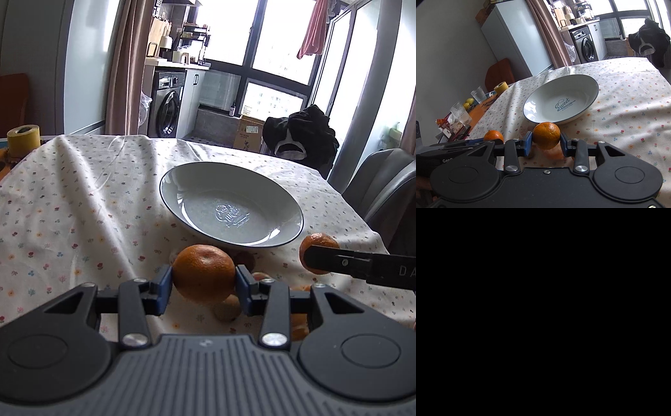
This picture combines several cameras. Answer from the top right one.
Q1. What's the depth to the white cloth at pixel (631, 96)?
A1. Approx. 23.5 cm.

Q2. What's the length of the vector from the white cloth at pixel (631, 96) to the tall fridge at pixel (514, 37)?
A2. Approx. 105.1 cm.

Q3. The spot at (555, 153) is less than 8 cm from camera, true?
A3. No.

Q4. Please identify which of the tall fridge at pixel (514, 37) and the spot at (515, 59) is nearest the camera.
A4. The tall fridge at pixel (514, 37).

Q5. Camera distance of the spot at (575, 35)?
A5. Approx. 147.3 cm.

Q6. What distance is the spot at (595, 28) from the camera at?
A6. Approx. 186.1 cm.

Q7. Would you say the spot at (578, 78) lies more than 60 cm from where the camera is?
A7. No.

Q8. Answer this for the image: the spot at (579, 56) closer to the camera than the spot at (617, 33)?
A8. Yes.

